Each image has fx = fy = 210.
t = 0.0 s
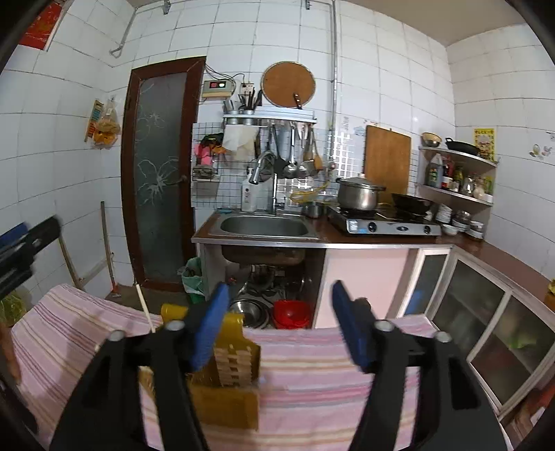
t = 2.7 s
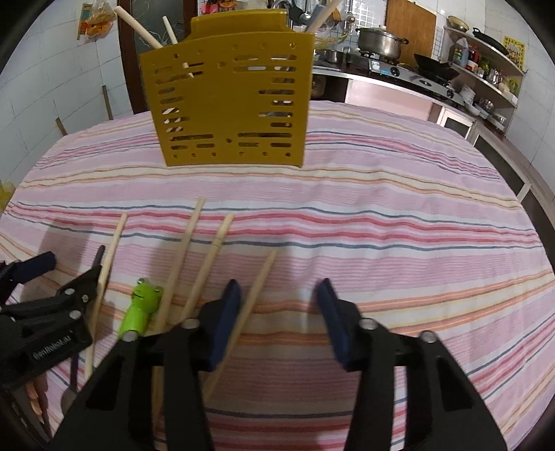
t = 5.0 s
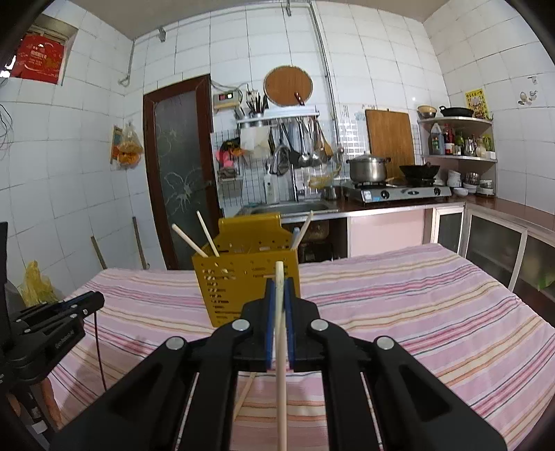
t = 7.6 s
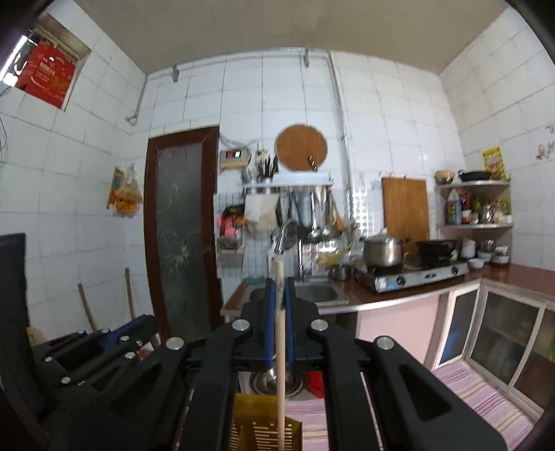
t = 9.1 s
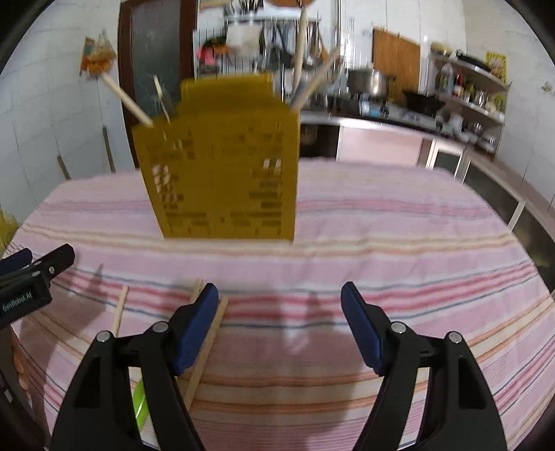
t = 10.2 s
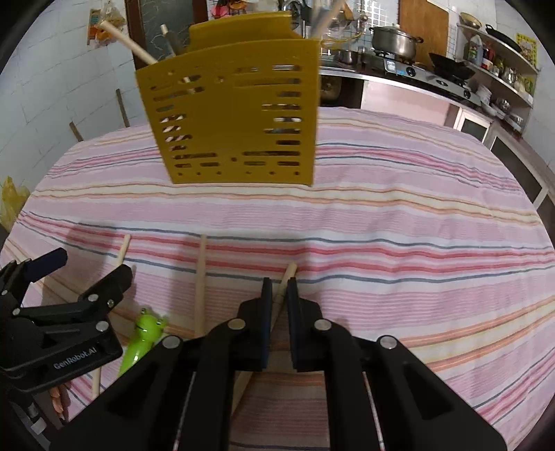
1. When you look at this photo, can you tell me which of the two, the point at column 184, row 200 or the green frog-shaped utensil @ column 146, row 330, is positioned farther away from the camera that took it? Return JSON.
{"value": "point at column 184, row 200"}
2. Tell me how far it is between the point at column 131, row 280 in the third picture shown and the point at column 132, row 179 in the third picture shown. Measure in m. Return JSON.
{"value_m": 1.53}
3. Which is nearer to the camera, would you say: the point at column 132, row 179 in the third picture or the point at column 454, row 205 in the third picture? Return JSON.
{"value": "point at column 454, row 205 in the third picture"}
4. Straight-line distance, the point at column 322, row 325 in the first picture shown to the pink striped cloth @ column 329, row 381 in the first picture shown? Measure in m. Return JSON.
{"value_m": 0.92}
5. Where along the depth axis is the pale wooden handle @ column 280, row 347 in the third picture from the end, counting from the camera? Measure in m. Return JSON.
{"value_m": 0.11}
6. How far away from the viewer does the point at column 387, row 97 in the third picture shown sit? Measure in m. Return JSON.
{"value_m": 1.39}
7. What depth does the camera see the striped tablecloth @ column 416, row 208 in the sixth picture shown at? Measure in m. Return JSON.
{"value_m": 0.17}
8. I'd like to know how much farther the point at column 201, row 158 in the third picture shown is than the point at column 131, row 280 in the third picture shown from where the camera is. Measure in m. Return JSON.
{"value_m": 1.06}
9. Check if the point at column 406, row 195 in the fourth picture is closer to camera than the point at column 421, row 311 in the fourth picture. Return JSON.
{"value": false}
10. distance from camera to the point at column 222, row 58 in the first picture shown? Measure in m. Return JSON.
{"value_m": 1.13}
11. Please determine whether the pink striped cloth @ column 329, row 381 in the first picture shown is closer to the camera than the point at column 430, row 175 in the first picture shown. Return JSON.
{"value": true}
